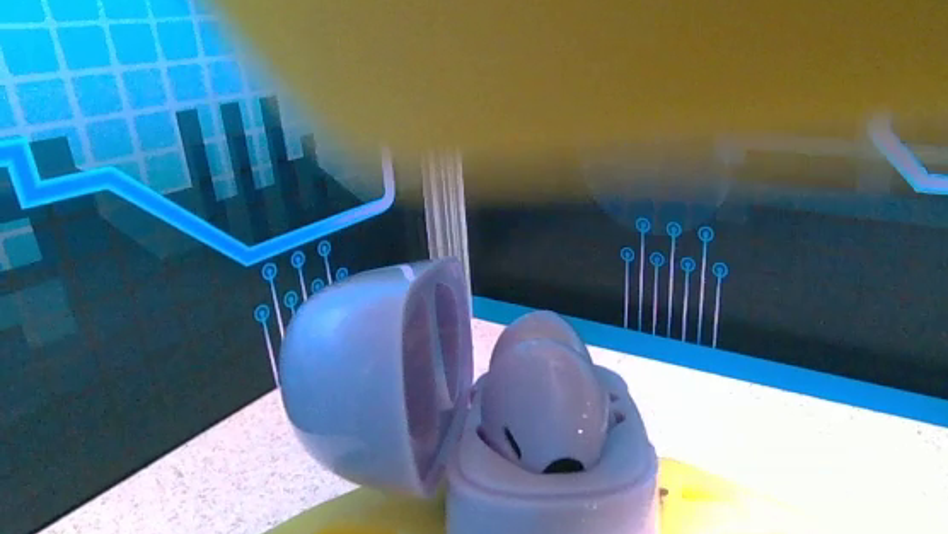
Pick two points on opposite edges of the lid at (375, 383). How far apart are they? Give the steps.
Real span ≈ 2.0 cm
Opposite edges: (375, 270), (375, 487)
Span in pixels = 487 − 270 = 217 px
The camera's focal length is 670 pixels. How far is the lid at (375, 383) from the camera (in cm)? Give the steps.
Distance = focal length × real span / span in pixels = 670 × 2.0 / 217 = 6.2 cm
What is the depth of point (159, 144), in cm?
55.9
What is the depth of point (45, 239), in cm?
49.4
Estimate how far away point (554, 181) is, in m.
0.802
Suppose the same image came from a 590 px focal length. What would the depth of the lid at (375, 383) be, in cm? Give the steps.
Distance = focal length × real span / span in pixels = 590 × 2.0 / 217 = 5.4 cm
